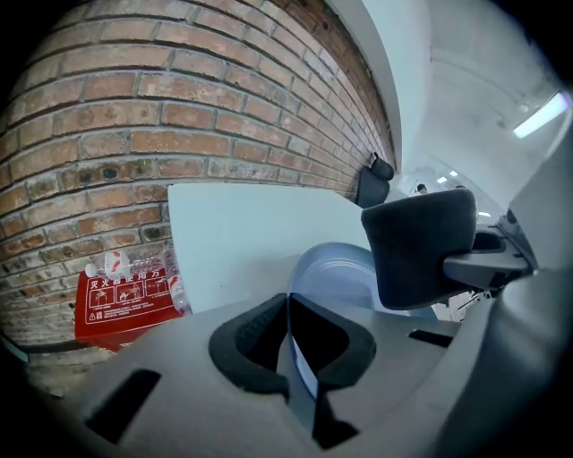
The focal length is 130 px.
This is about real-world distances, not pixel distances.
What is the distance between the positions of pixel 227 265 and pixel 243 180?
0.315 meters

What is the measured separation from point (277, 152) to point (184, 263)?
41.8 cm

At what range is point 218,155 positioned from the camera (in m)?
0.303

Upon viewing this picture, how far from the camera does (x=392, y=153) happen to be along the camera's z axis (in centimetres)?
141.3

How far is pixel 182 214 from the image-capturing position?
0.196 metres

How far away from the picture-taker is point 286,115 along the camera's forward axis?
13.78 inches

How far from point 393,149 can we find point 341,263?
1.961m

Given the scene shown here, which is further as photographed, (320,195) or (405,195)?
(405,195)

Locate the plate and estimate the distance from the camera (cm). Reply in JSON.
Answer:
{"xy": [335, 273], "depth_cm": 18.3}

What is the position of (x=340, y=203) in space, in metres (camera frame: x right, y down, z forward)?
(0.258, -0.120, 0.620)

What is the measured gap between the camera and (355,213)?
58.0 cm

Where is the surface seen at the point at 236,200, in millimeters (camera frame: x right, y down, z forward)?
(-116, -64, 300)

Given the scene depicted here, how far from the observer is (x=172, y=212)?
189 millimetres

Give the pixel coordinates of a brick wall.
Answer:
[135,115]

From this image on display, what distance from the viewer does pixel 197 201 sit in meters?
0.242

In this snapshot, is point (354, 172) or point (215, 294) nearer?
point (215, 294)

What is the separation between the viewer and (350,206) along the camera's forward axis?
0.655m

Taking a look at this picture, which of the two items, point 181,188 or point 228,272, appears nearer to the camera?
point 228,272

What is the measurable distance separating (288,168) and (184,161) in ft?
1.143
